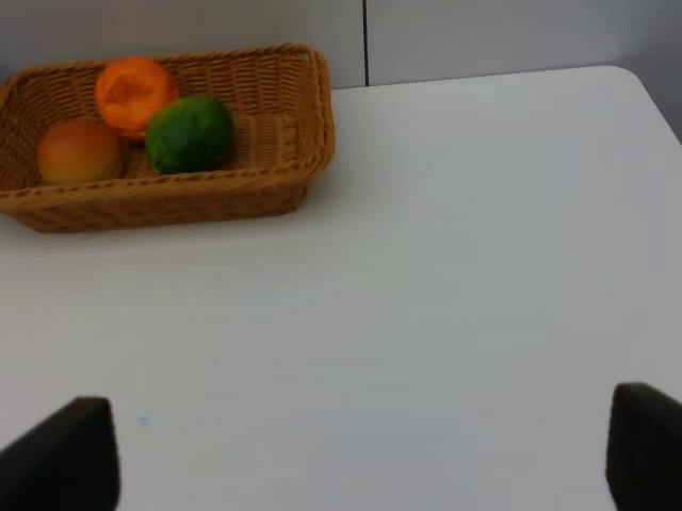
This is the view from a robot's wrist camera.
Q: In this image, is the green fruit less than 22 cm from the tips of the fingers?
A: no
